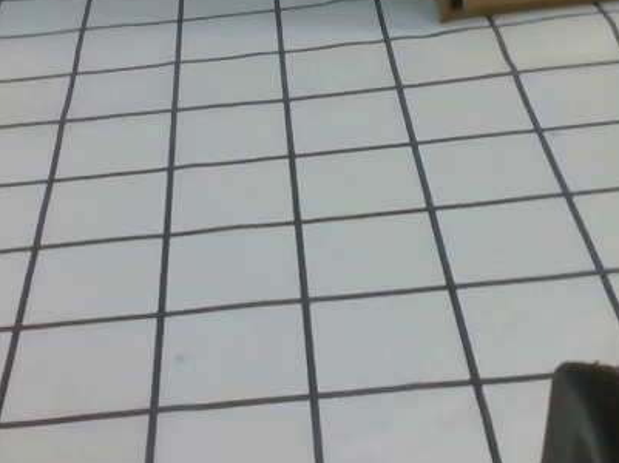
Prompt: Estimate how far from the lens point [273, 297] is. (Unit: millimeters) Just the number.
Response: 297

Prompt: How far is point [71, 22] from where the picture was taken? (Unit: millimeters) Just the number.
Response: 441

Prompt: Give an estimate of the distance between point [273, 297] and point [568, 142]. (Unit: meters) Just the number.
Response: 0.130

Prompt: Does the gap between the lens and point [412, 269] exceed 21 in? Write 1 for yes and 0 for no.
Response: 0

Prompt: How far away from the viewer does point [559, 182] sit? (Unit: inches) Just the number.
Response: 13.1

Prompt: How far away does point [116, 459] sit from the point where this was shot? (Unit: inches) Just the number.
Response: 9.9

